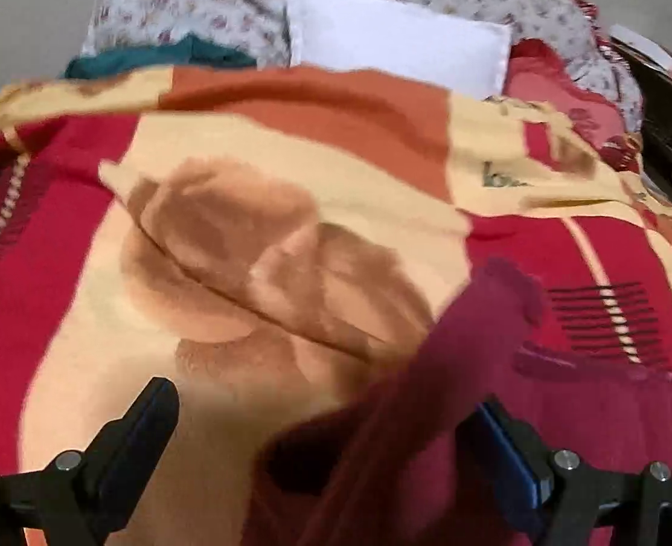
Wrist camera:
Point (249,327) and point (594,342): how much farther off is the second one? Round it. In this image, point (594,342) is behind point (249,327) by roughly 7 cm.
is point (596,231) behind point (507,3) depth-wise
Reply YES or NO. NO
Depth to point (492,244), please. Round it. The camera is separated from point (492,244) by 28 cm.
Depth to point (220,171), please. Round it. The scene depth at point (220,171) is 20 cm.
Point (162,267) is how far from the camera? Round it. From where the picture was taken, point (162,267) is about 16 cm away.
